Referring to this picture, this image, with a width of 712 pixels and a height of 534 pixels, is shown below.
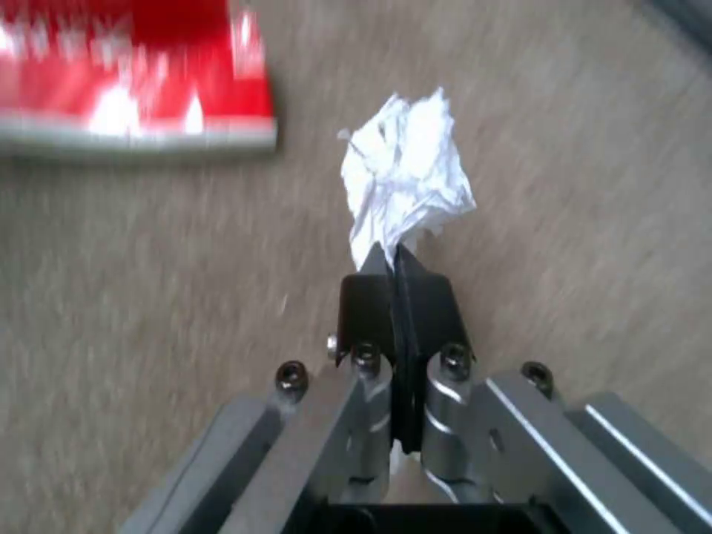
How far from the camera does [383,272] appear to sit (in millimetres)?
130

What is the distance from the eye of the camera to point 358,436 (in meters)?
0.087

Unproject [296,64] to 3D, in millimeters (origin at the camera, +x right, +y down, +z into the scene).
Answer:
(-46, -113, 268)

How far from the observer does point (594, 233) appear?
25.0cm

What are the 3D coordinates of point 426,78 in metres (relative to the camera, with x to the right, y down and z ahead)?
(0.053, -0.109, 0.279)

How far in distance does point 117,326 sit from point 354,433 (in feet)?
0.508

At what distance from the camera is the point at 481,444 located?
0.281 feet

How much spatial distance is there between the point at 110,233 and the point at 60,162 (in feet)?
0.168

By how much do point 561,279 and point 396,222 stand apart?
0.154 m

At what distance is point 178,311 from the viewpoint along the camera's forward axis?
0.620 feet

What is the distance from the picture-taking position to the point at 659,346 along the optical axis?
0.752 feet

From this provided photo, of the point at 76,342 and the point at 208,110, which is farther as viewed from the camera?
the point at 208,110

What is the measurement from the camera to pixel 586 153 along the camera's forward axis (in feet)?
0.901

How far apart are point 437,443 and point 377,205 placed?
0.239 feet

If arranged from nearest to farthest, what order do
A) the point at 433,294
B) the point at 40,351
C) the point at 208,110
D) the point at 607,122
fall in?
the point at 433,294, the point at 40,351, the point at 208,110, the point at 607,122

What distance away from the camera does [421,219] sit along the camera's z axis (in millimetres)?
135

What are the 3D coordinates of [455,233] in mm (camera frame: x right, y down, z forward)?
(64, -16, 235)

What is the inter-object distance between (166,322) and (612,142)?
329mm

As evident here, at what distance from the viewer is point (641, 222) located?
0.260 m

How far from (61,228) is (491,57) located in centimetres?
31.2

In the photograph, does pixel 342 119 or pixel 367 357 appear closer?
pixel 367 357

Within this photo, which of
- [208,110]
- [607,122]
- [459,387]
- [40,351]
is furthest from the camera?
[607,122]

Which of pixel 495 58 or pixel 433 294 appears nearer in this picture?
pixel 433 294
